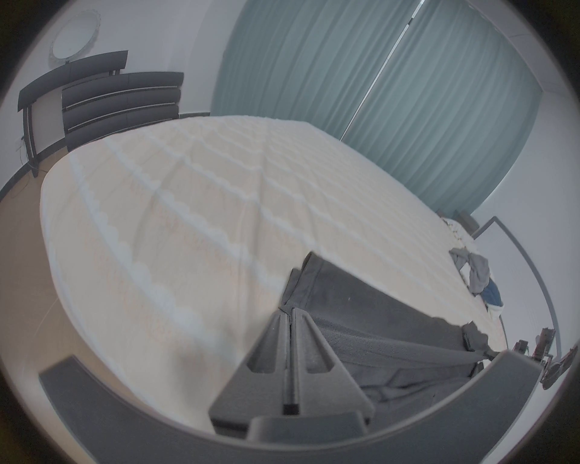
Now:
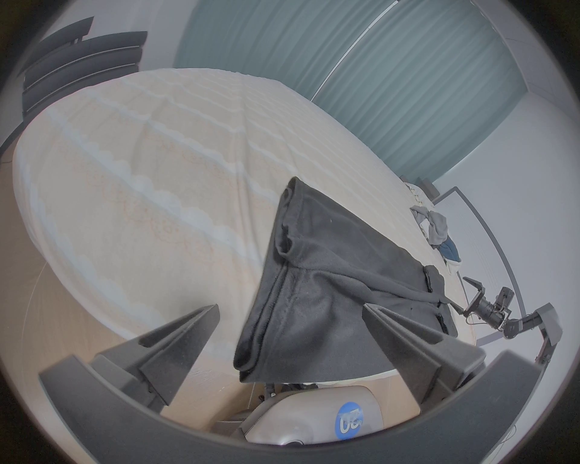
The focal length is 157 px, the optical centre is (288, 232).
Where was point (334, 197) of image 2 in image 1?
[359, 269]
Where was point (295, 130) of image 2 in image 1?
[319, 183]
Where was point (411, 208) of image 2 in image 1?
[451, 252]
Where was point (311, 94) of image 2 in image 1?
[341, 132]
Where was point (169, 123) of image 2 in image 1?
[179, 192]
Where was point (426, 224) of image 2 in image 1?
[467, 270]
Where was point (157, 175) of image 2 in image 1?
[156, 263]
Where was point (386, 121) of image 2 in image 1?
[417, 154]
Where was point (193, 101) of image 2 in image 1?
[210, 161]
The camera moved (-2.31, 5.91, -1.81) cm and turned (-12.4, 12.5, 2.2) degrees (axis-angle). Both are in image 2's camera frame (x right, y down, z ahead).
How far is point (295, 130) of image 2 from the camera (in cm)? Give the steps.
Same point in image 1: (319, 183)
Lens distortion: too large to triangulate
Depth ≈ 32.9 cm
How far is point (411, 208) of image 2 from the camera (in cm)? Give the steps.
Same point in image 1: (451, 252)
Lens distortion: too large to triangulate
Depth ≈ 67.8 cm
